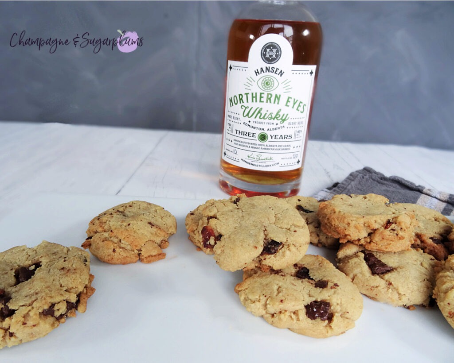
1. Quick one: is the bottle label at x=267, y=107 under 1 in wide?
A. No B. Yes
A
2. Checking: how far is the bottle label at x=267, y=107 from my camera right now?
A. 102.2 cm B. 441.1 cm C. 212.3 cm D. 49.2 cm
D
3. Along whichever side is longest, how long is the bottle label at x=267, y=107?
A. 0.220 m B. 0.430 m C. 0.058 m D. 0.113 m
D
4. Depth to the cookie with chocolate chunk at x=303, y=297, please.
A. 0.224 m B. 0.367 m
B
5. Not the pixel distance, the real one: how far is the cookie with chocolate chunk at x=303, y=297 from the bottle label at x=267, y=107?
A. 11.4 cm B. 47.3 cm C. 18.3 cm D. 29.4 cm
C
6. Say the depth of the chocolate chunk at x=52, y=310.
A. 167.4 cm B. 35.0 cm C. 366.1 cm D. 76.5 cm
B
